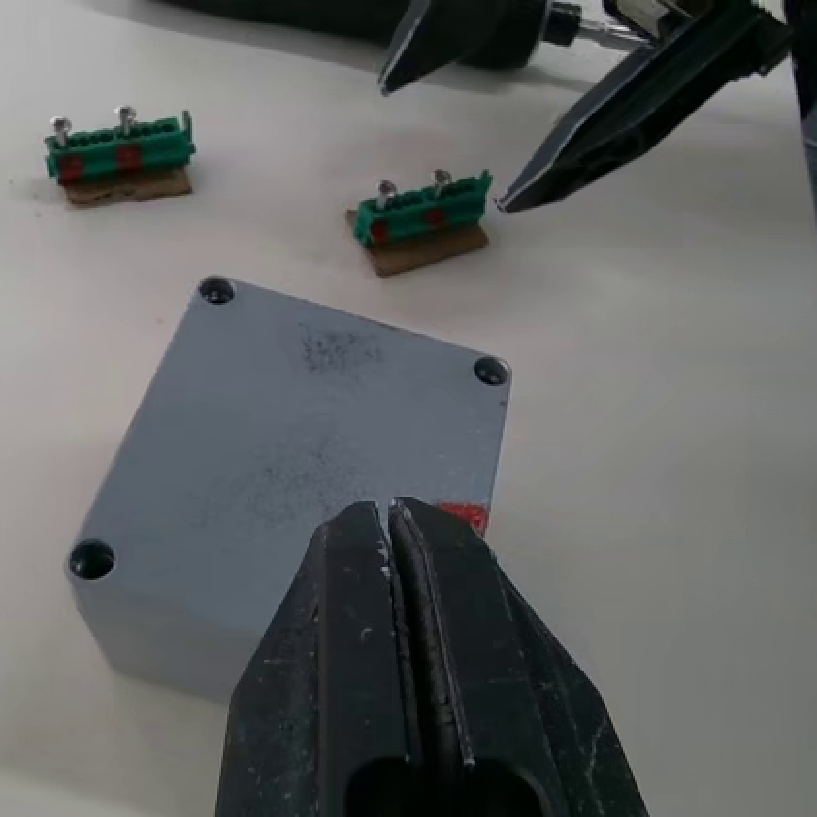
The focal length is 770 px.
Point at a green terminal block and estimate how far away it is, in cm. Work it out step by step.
Location: (391, 218)
Opposite edges: (353, 225), (485, 194)
Size in the image = sqrt((485 - 353)^2 + (225 - 194)^2) = 136 px
Real size: about 4.2 cm
Depth = focal length * real size / size in the image = 770 * 4.2 / 136 = 23.8 cm
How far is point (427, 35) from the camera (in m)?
0.250
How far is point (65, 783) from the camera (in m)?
0.148
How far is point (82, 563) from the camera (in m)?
0.125
